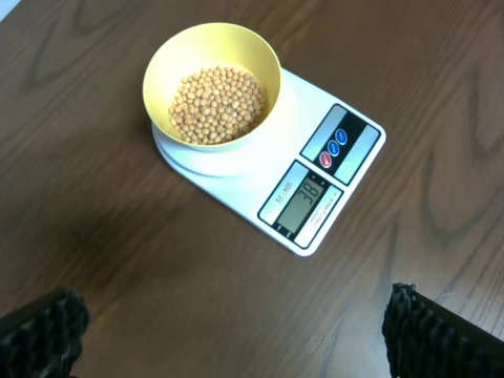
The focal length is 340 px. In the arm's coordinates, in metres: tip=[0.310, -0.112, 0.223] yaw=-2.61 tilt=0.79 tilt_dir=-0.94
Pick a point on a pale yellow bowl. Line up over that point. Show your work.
Pale yellow bowl: pixel (210, 45)
Where the gripper would land: (260, 307)
Offset right in the picture: about -0.043 m
Offset up in the picture: about 0.231 m
Picture right, in the arm's axes = (cos(yaw), sin(yaw)) = (cos(-2.61), sin(-2.61)) = (-0.862, -0.507)
Picture up, in the arm's axes = (-sin(yaw), cos(yaw)) = (0.507, -0.862)
Move = offset right * picture right + offset up * picture up = -0.043 * (-0.862, -0.507) + 0.231 * (0.507, -0.862) = (0.154, -0.177) m
Goal = tip + move = (0.310, -0.112) + (0.154, -0.177) = (0.464, -0.289) m
Length of the move = sqrt(0.154^2 + (-0.177)^2) = 0.235 m
Lined up to begin with (within 0.02 m)? 0.235 >= 0.02, so no
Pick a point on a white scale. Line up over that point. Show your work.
White scale: pixel (285, 180)
Where the gripper would land: (260, 307)
Offset right in the picture: about 0.024 m
Offset up in the picture: about 0.114 m
Picture right, in the arm's axes = (cos(yaw), sin(yaw)) = (cos(-2.61), sin(-2.61)) = (-0.862, -0.507)
Picture up, in the arm's axes = (-sin(yaw), cos(yaw)) = (0.507, -0.862)
Move = offset right * picture right + offset up * picture up = 0.024 * (-0.862, -0.507) + 0.114 * (0.507, -0.862) = (0.037, -0.110) m
Goal = tip + move = (0.310, -0.112) + (0.037, -0.110) = (0.347, -0.222) m
Length of the move = sqrt(0.037^2 + (-0.110)^2) = 0.116 m
Lined up to begin with (within 0.02 m)? 0.116 >= 0.02, so no
